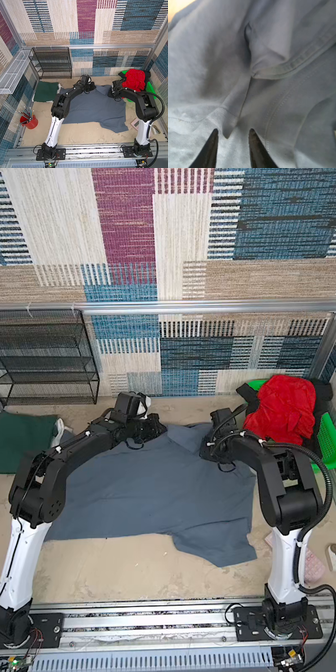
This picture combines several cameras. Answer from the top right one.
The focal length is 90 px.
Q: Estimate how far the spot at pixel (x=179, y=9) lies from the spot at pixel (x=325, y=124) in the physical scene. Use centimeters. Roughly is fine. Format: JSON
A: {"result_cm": 21}
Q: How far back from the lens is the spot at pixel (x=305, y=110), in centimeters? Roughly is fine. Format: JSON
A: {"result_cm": 10}
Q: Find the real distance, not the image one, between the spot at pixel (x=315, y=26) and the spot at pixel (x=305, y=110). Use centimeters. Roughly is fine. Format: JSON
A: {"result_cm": 7}
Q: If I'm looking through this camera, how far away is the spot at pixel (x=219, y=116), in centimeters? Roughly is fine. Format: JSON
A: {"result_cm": 11}
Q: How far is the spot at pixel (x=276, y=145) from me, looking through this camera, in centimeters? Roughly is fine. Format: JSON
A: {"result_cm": 11}
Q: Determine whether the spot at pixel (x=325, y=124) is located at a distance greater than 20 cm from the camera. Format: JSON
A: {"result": false}
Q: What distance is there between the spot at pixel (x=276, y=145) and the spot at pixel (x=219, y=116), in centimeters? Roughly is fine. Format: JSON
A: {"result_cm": 7}
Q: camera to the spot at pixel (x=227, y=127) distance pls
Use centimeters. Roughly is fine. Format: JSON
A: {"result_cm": 11}
